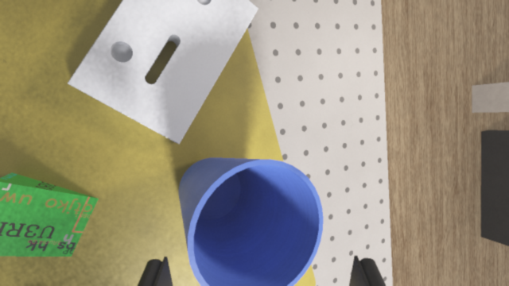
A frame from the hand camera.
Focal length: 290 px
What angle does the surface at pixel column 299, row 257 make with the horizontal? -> 83 degrees
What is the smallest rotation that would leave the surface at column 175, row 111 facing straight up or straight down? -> 0 degrees
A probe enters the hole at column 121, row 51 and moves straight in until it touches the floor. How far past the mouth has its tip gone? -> 0.3 inches
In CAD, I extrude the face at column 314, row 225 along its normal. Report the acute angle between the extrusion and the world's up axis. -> 82 degrees
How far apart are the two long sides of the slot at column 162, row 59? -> 0.3 inches
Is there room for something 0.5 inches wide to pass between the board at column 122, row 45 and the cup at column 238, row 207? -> yes
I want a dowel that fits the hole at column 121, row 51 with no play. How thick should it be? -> 0.6 inches
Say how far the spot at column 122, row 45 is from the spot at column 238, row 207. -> 6.3 inches
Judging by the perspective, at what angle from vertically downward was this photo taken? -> 24 degrees
